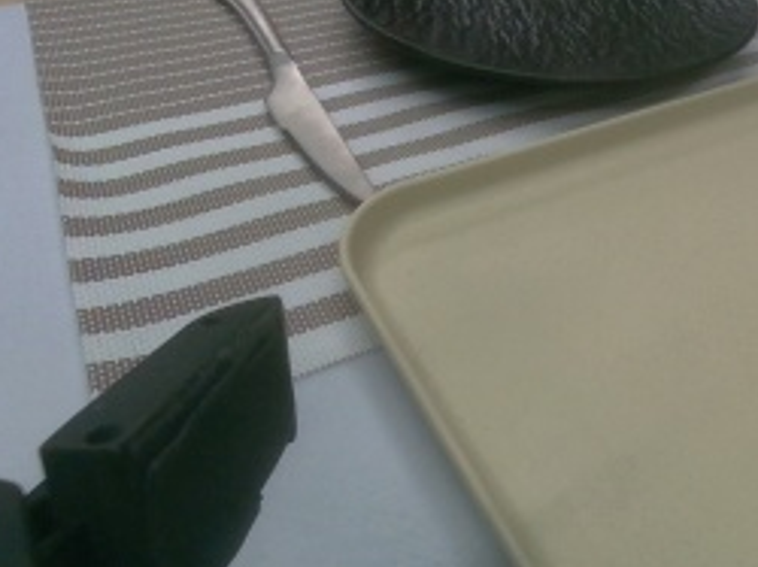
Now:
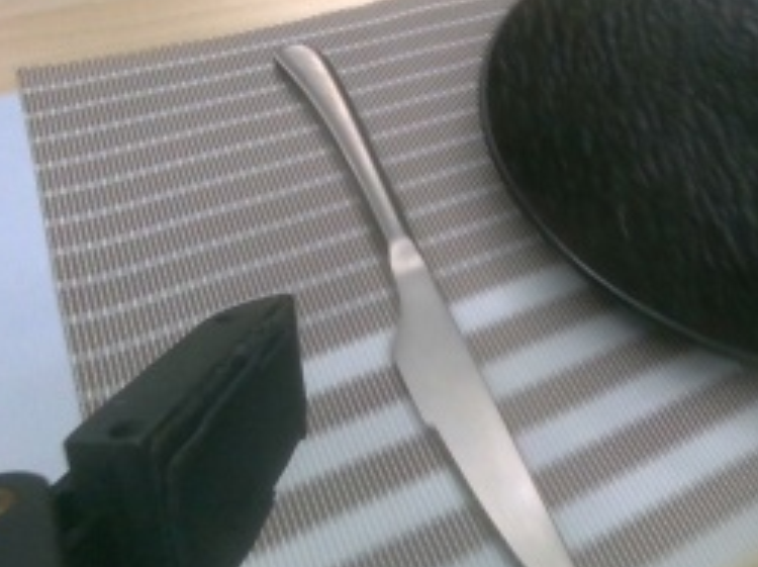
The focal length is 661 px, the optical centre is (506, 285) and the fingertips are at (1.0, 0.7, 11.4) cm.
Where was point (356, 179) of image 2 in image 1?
[255, 35]
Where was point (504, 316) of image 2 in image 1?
[350, 92]
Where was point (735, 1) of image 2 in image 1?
out of view
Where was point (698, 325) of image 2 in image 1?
[498, 64]
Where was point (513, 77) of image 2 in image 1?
out of view
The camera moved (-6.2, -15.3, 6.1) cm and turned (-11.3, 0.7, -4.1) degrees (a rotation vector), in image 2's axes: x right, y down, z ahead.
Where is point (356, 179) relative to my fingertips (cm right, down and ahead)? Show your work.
In image 1: (255, 35)
Lens distortion: small
With the camera's turn undone = (255, 35) rotated by (11.3, -0.7, 4.1) degrees = (244, -151)
Disparity in y = -151 − 179 = -330 px
Pixels from centre = -151 − 285 = -436 px
Depth = (focal length × move down − pixels from centre × move ahead) ÷ disparity = (661 × (-15.3) − (-436) × 6.1) ÷ (-330) = (-10113.3 − (-2659.6)) ÷ (-330) = -7453.7 ÷ (-330) = 22.6 cm
Right of the camera = (x − centre x) × depth ÷ focal length = (356 − 506) × 22.6 ÷ 661 = -5.1 cm
Down from the camera = (y − centre y) × depth ÷ focal length = (179 − 285) × 22.6 ÷ 661 = -3.6 cm
Offset = (right, down, depth) − fingertips = (-5.1, -3.6, 22.6) − (1.0, 0.7, 11.4) = (-6.1, -4.3, 11.2) cm
Between the fingers? no
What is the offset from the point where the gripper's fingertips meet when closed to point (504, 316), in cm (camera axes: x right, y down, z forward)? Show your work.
In image 1: (350, 92)
Lens distortion: small
With the camera's turn undone = (350, 92) rotated by (11.3, -0.7, 4.1) degrees = (348, -73)
Disparity in y = -73 − 316 = -389 px
Pixels from centre = -73 − 285 = -358 px
Depth = (focal length × move down − pixels from centre × move ahead) ÷ disparity = (661 × (-15.3) − (-358) × 6.1) ÷ (-389) = (-10113.3 − (-2183.8)) ÷ (-389) = -7929.5 ÷ (-389) = 20.4 cm
Right of the camera = (x − centre x) × depth ÷ focal length = (504 − 506) × 20.4 ÷ 661 = -0.1 cm
Down from the camera = (y − centre y) × depth ÷ focal length = (316 − 285) × 20.4 ÷ 661 = 1.0 cm
Offset = (right, down, depth) − fingertips = (-0.1, 1.0, 20.4) − (1.0, 0.7, 11.4) = (-1.1, 0.3, 9.0) cm
Between the fingers? no
